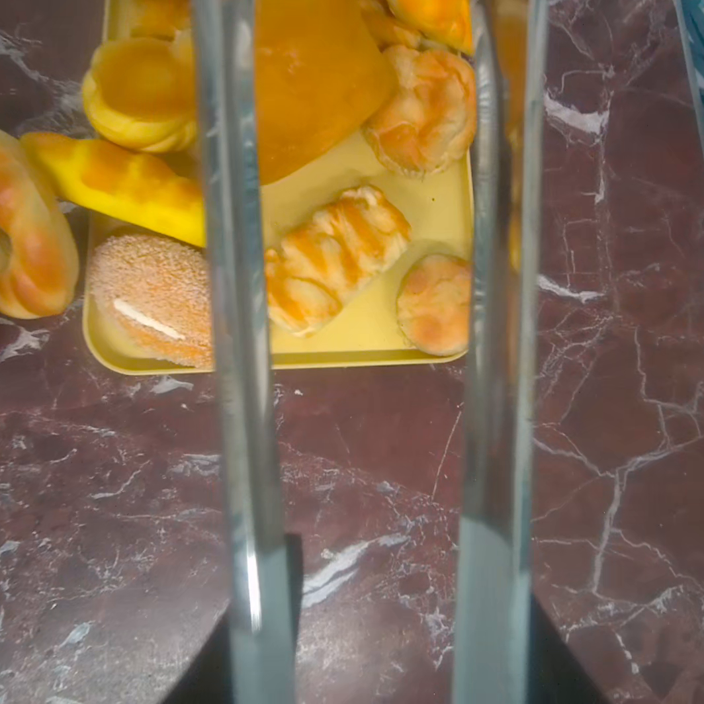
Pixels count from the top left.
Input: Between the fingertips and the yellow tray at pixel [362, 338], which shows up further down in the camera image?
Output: The fingertips.
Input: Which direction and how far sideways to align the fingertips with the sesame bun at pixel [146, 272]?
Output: 5.4 inches left.
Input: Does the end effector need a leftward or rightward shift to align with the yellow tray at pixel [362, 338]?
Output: Left.
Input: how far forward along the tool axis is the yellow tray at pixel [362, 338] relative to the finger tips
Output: About 8.5 inches.
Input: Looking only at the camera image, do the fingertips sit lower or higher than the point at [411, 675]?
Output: Higher.
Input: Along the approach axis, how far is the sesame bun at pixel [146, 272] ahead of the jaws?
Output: About 6.8 inches.
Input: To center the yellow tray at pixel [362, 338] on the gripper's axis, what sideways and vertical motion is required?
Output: 0.6 inches left; 3.1 inches down.
